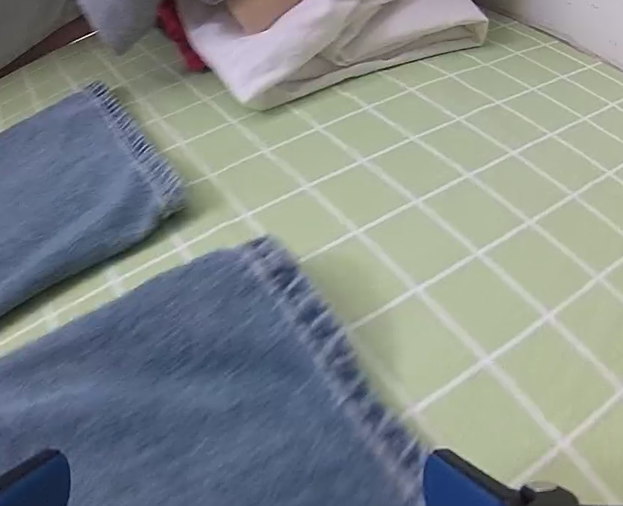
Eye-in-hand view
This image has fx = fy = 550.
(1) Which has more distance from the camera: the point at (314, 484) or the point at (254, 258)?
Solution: Looks like the point at (254, 258).
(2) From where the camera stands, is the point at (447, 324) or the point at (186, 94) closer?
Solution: Should be the point at (447, 324).
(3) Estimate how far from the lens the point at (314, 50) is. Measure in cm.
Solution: 35.6 cm.
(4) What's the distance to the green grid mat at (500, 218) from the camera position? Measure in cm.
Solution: I'd say 25.3 cm.
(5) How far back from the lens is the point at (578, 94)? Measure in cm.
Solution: I'd estimate 33.9 cm.
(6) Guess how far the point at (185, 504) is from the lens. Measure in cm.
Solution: The point at (185, 504) sits about 16.5 cm away.
